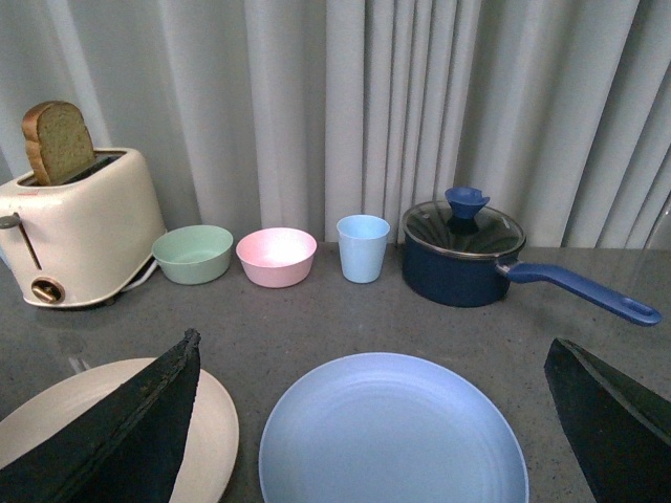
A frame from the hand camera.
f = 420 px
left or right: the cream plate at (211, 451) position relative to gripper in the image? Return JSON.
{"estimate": "left"}
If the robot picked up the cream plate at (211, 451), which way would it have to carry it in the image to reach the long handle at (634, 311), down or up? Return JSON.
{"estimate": "up"}
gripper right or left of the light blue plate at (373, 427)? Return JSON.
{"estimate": "left"}
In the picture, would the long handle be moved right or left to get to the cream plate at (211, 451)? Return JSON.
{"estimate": "left"}
